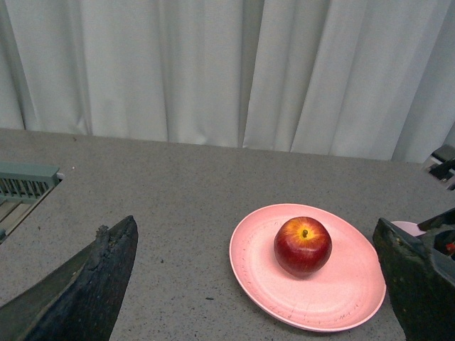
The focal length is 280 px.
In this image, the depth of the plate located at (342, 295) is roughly 39.0 centimetres.
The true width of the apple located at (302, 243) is 8.2 centimetres.
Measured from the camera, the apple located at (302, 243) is 38.2 centimetres away.
